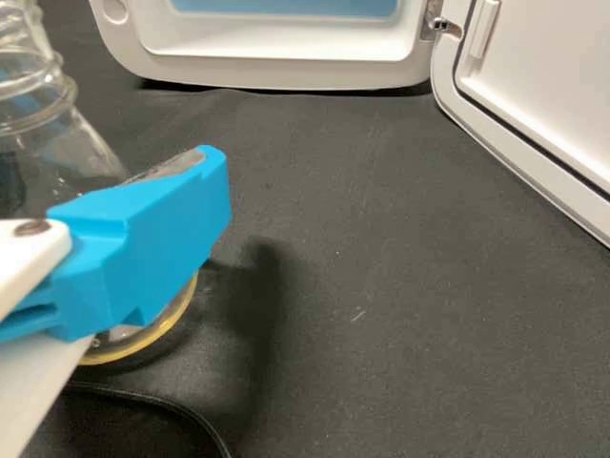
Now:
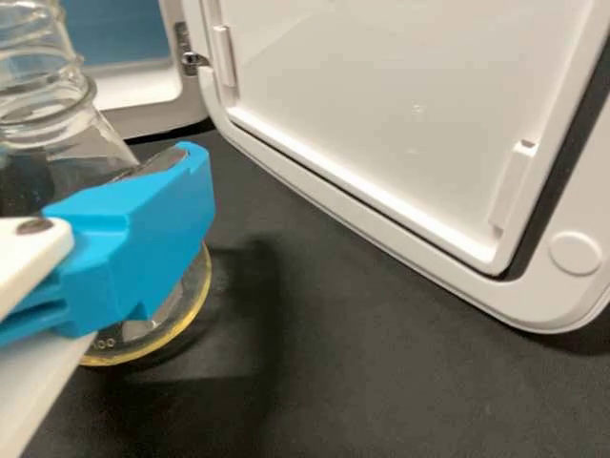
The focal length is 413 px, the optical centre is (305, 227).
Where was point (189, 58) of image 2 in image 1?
[436, 24]
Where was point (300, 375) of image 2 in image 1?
[542, 345]
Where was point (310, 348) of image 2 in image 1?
[548, 324]
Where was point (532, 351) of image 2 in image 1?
out of view
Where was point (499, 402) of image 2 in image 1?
out of view
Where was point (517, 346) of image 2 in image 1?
out of view
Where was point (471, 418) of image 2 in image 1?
out of view
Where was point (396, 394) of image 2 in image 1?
out of view
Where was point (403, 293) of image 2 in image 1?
out of view
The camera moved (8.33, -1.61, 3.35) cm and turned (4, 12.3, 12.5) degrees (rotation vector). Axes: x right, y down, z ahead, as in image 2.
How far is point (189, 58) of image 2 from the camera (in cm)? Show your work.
In image 1: (436, 24)
Lens distortion: small
With the camera's turn undone = (436, 24) rotated by (-4, -12.3, -12.5) degrees = (301, 52)
Parallax in x = 301 - 189 = 112 px
Pixels from centre = 301 - 305 = -4 px
Depth = (focal length × move right - pixels from centre × move ahead) / parallax = (413 × 8.33 - (-4) × 3.35) / 112 = (3440.29 - (-13.4)) / 112 = 3453.69 / 112 = 30.8 cm
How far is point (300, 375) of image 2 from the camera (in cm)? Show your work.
In image 1: (542, 345)
Lens distortion: small
With the camera's turn undone = (542, 345) rotated by (-4, -12.3, -12.5) degrees = (460, 322)
Parallax in x = 460 - 300 = 160 px
Pixels from centre = 460 - 305 = 155 px
Depth = (focal length × move right - pixels from centre × move ahead) / parallax = (413 × 8.33 - 155 × 3.35) / 160 = (3440.29 - 519.25) / 160 = 2921.04 / 160 = 18.3 cm
